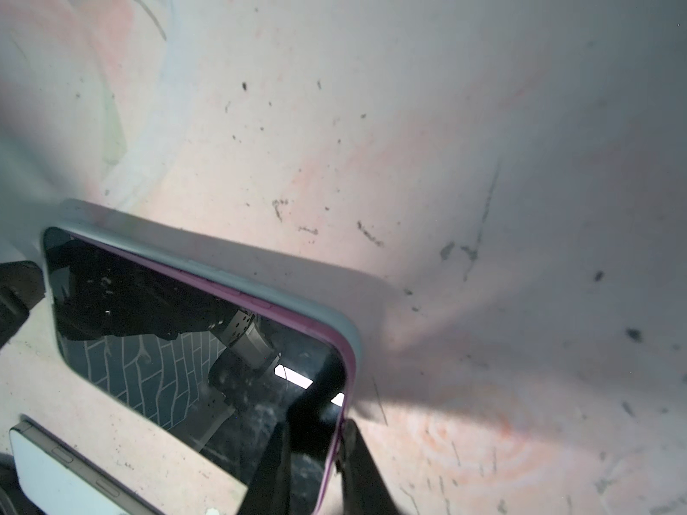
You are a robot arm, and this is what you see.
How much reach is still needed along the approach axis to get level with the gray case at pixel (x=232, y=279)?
3.6 centimeters
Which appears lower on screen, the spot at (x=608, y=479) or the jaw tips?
The spot at (x=608, y=479)
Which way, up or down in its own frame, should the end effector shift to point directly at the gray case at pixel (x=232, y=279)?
Up
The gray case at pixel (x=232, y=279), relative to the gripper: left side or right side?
Left
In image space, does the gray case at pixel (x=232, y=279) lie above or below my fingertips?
Above
